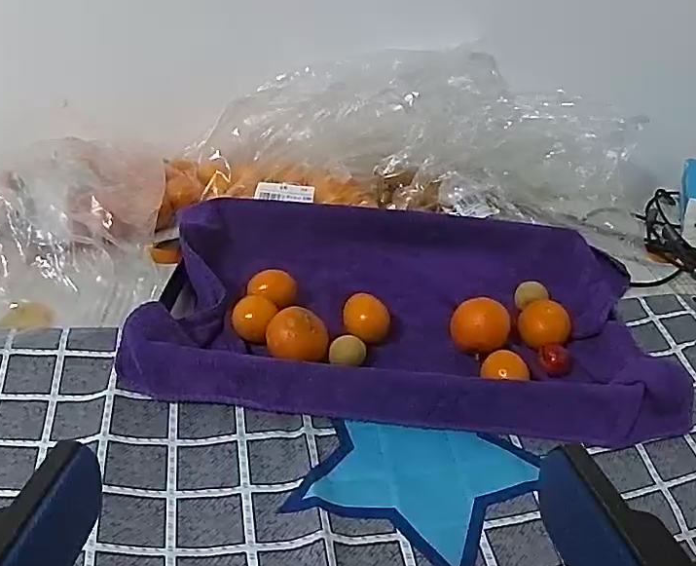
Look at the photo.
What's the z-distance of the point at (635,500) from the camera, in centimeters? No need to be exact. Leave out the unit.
31
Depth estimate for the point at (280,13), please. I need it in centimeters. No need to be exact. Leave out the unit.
55
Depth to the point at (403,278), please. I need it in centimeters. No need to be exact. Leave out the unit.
49
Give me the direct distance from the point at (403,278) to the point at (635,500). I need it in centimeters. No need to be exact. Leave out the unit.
25
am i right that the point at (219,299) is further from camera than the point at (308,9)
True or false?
False.
